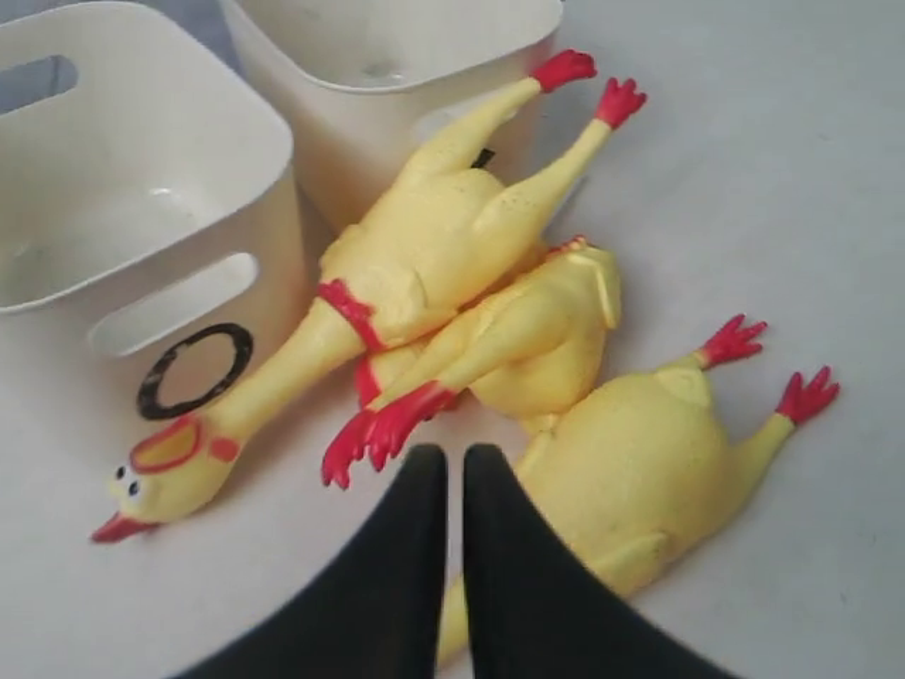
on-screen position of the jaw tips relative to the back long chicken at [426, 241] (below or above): below
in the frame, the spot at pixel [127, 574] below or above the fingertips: below
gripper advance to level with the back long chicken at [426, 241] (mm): 266
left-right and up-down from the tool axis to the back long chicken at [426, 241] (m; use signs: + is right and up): [-0.015, -0.027]
